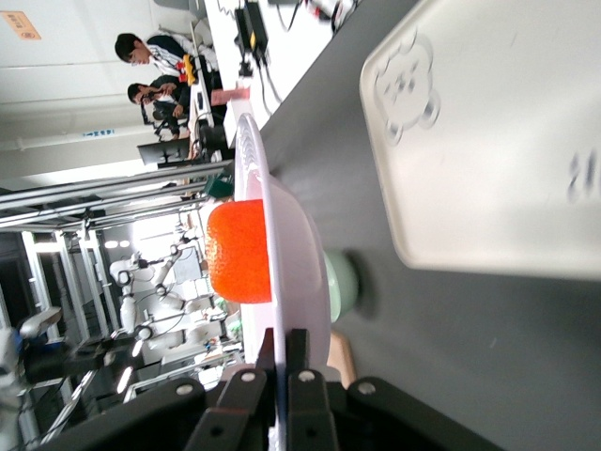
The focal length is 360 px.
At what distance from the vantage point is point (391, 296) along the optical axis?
0.550m

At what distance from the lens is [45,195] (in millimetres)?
1001

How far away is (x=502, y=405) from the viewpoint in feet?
1.244

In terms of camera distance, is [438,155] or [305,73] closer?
[438,155]

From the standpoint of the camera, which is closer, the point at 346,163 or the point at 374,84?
the point at 374,84

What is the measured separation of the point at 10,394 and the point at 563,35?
35.01 inches

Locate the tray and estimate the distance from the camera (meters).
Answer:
[489,141], 0.323 meters

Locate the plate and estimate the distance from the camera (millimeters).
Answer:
[291,262], 148 millimeters

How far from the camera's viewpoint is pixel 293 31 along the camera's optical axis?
697 mm

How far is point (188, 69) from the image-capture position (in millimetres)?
2100

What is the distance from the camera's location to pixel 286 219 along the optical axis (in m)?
0.153

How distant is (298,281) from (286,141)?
0.732 metres

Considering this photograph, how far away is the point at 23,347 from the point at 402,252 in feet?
2.180

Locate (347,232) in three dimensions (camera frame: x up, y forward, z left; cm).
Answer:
(-1.1, 64.2, -7.7)

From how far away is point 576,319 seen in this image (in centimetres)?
28.5

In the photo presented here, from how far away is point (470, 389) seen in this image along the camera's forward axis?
0.422 meters

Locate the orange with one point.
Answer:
(238, 251)

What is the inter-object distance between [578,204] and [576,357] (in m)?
0.127

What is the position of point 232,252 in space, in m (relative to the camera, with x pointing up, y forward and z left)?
(-0.014, 0.193, 0.038)

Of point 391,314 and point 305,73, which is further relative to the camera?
point 305,73
